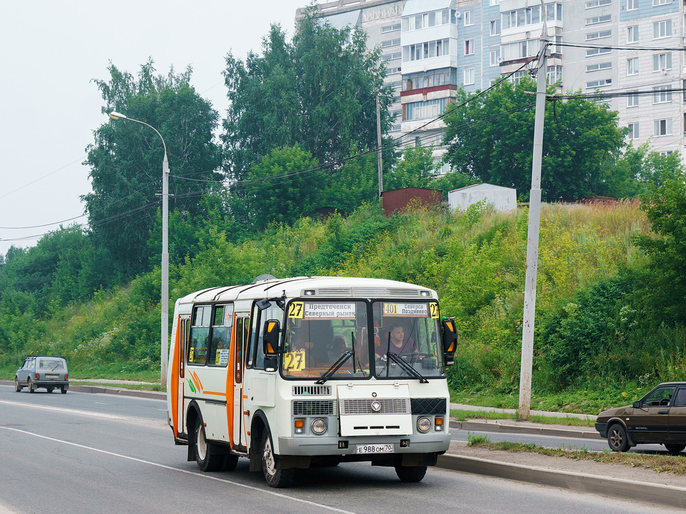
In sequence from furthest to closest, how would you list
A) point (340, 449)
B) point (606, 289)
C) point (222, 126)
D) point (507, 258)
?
point (222, 126) > point (507, 258) > point (606, 289) > point (340, 449)

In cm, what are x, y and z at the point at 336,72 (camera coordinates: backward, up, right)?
(-6875, 1465, -51)

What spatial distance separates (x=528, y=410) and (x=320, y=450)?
11.1 metres

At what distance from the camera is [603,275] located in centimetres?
2806

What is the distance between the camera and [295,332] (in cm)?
1096

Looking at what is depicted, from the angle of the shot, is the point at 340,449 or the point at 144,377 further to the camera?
the point at 144,377

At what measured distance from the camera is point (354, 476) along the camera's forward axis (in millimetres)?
12486

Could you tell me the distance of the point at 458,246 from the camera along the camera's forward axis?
35.5 metres

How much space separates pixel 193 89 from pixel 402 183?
66.4 feet

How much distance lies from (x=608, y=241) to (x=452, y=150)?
35729mm

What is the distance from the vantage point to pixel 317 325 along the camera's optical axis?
1103cm

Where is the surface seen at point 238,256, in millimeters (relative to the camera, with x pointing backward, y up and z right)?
(-45482, 17, -5502)

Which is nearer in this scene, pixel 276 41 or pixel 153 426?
pixel 153 426

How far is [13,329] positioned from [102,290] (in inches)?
300

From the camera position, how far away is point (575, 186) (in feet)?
190

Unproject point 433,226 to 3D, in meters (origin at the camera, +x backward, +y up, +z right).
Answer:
(-42.57, 1.50, 4.41)

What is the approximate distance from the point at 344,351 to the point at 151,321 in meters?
41.1

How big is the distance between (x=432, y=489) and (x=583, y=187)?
50180 millimetres

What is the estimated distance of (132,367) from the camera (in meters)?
48.2

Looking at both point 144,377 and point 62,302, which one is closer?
point 144,377

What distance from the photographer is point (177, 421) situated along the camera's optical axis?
14381 mm

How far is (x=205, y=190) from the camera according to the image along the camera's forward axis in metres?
71.0

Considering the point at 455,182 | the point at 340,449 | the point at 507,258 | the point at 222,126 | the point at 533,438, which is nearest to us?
the point at 340,449
